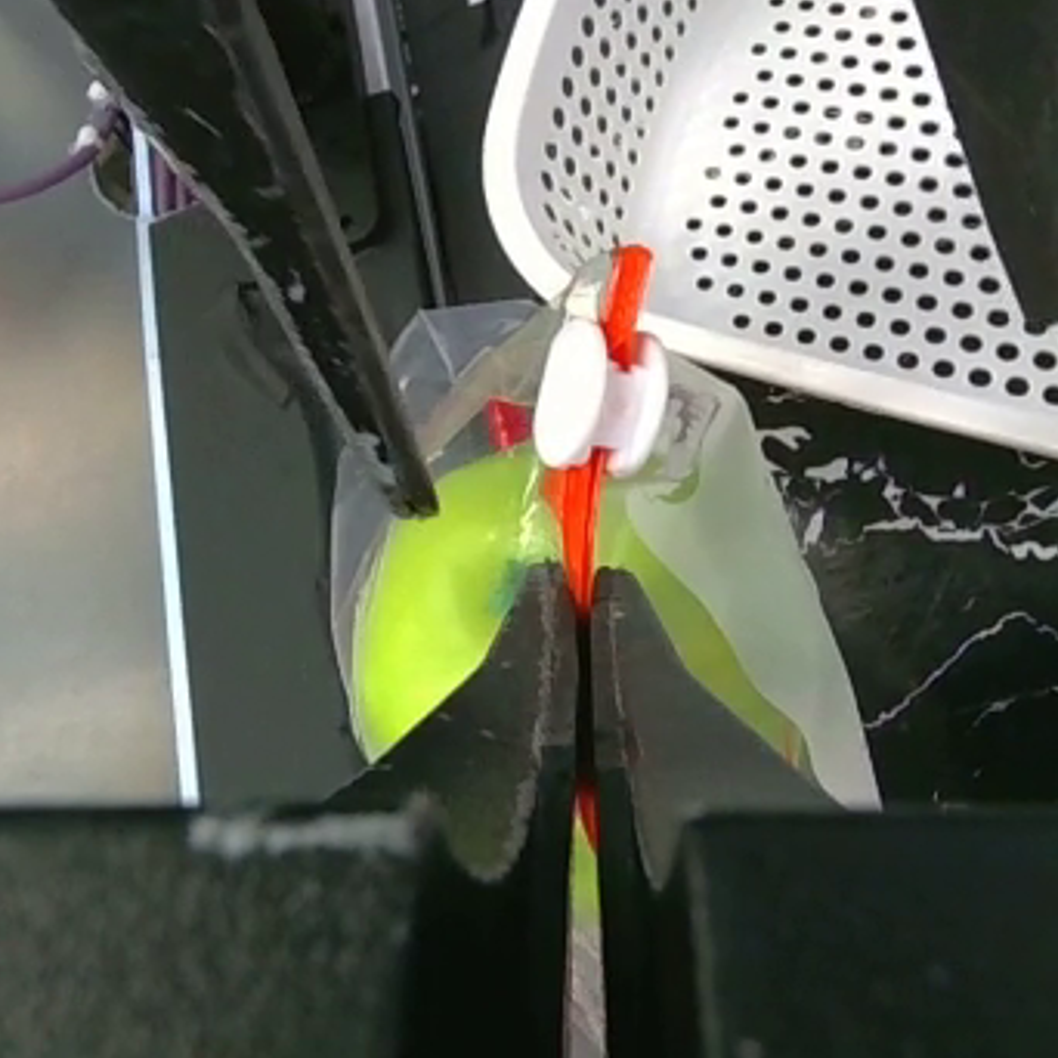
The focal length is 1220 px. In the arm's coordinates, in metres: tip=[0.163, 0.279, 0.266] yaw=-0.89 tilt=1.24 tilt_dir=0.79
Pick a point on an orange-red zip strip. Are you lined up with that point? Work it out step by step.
Orange-red zip strip: pixel (583, 524)
Going straight down, the gripper lands at: (842, 766)
Gap right in the image ≈ 0.005 m (as if seen from straight overhead; perspective puts the point's pixel left of the landing spot)
Gap up in the image ≈ 0.003 m
Image right, in the arm's axes = (cos(yaw), sin(yaw)) = (cos(-0.89), sin(-0.89)) = (0.629, -0.777)
Image up, in the arm's axes = (-sin(yaw), cos(yaw)) = (0.777, 0.629)
Move = gap right × image right + gap up × image up = 0.005 × (0.629, -0.777) + 0.003 × (0.777, 0.629) = (0.005, -0.002) m
Goal = tip + move = (0.163, 0.279) + (0.005, -0.002) = (0.168, 0.277) m
Length of the move = √(0.005² + (-0.002)²) = 0.005 m
Lined up (within 0.02 m)? 0.005 < 0.02, so yes
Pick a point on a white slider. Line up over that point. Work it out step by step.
White slider: pixel (595, 385)
Going straight down, the gripper lands at: (842, 766)
Gap right in the image ≈ 0.011 m (as if seen from straight overhead; perspective puts the point's pixel left of the landing spot)
Gap up in the image ≈ 0.013 m
Image right, in the arm's axes = (cos(yaw), sin(yaw)) = (cos(-0.89), sin(-0.89)) = (0.629, -0.777)
Image up, in the arm's axes = (-sin(yaw), cos(yaw)) = (0.777, 0.629)
Move = gap right × image right + gap up × image up = 0.011 × (0.629, -0.777) + 0.013 × (0.777, 0.629) = (0.017, 0.000) m
Goal = tip + move = (0.163, 0.279) + (0.017, 0.000) = (0.180, 0.279) m
Length of the move = √(0.017² + 0.000²) = 0.017 m
Lined up before the move (within 0.02 m)? 0.017 < 0.02, so yes
